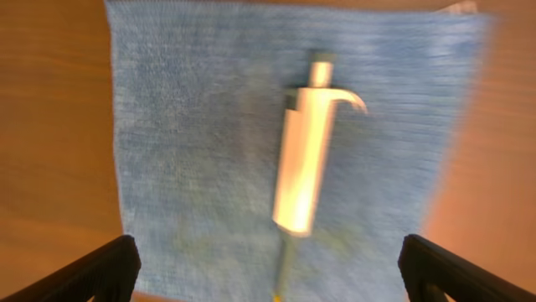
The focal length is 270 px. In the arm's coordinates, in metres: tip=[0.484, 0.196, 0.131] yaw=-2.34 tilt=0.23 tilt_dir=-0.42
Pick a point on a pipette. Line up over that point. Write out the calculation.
Pipette: pixel (301, 168)
Going straight down, the gripper lands at: (286, 157)
Error right in the picture ≈ 0.013 m
Error up in the picture ≈ -0.007 m
Picture right, in the arm's axes = (cos(yaw), sin(yaw)) = (cos(-2.34), sin(-2.34)) = (-0.696, -0.718)
Picture up, in the arm's axes = (-sin(yaw), cos(yaw)) = (0.718, -0.696)
Move = error right × picture right + error up × picture up = 0.013 × (-0.696, -0.718) + (-0.007) × (0.718, -0.696) = (-0.014, -0.004) m
Goal = tip + move = (0.484, 0.196) + (-0.014, -0.004) = (0.470, 0.192) m
Distance to move = √((-0.014)² + (-0.004)²) = 0.015 m
Lined up already (within 0.02 m)? 0.015 < 0.02, so yes
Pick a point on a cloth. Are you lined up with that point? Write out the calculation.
Cloth: pixel (184, 126)
Going straight down, the gripper lands at: (286, 157)
Error right in the picture ≈ -0.087 m
Error up in the picture ≈ 0.023 m
Picture right, in the arm's axes = (cos(yaw), sin(yaw)) = (cos(-2.34), sin(-2.34)) = (-0.696, -0.718)
Picture up, in the arm's axes = (-sin(yaw), cos(yaw)) = (0.718, -0.696)
Move = error right × picture right + error up × picture up = -0.087 × (-0.696, -0.718) + 0.023 × (0.718, -0.696) = (0.077, 0.046) m
Goal = tip + move = (0.484, 0.196) + (0.077, 0.046) = (0.561, 0.242) m
Distance to move = √(0.077² + 0.046²) = 0.090 m
Lined up (within 0.02 m)? 0.090 ≥ 0.02, so no
